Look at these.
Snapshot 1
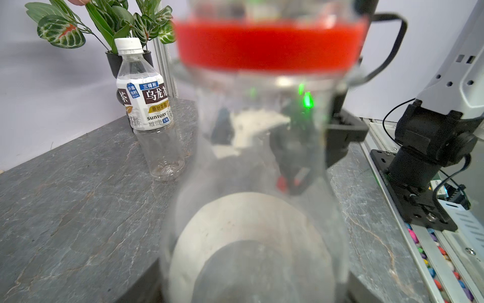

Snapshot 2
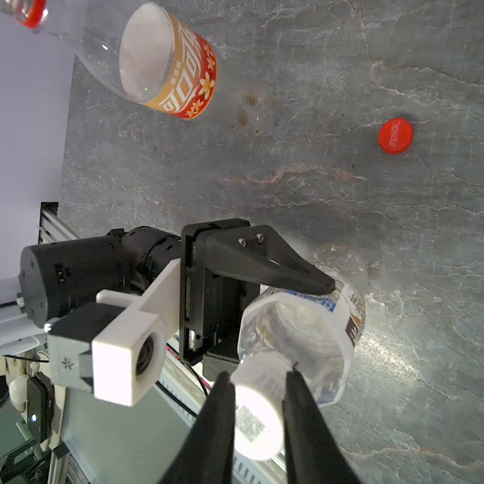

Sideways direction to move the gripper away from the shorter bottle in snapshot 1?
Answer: right
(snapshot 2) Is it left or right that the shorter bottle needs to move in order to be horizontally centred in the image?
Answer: left
